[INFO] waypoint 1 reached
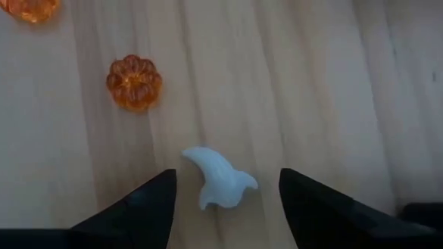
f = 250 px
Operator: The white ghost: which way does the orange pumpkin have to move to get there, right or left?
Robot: right
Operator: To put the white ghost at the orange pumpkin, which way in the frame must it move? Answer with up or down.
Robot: up
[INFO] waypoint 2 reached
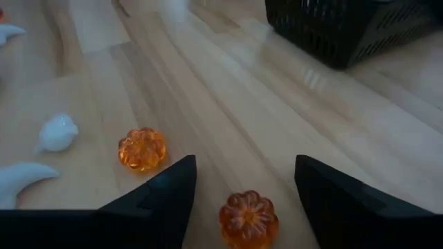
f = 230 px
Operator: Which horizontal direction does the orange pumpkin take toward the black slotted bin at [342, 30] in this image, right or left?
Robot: right
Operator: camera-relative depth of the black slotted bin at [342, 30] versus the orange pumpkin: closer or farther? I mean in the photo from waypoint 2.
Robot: farther
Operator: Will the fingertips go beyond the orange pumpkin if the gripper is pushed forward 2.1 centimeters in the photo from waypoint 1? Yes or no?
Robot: yes
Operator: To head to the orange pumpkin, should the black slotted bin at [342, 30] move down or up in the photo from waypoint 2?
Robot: down
